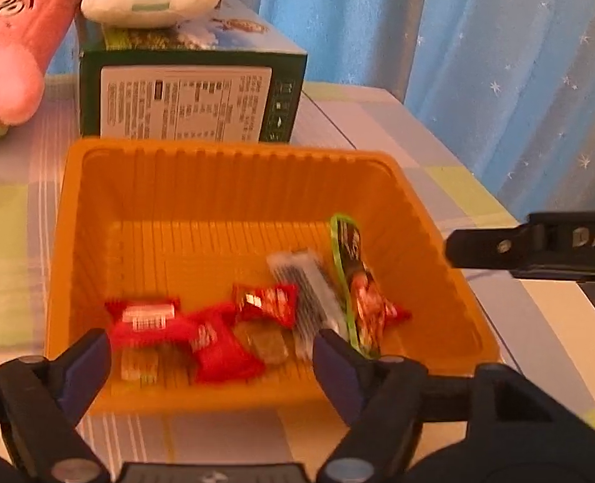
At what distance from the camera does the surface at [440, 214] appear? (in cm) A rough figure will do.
50 cm.
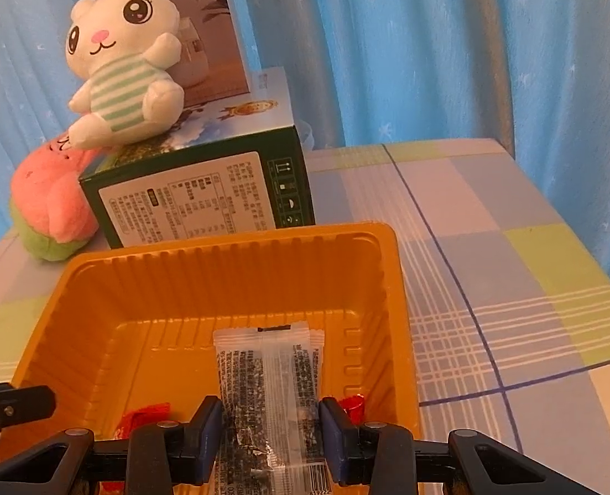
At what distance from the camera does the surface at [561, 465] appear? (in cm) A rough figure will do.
20 cm.
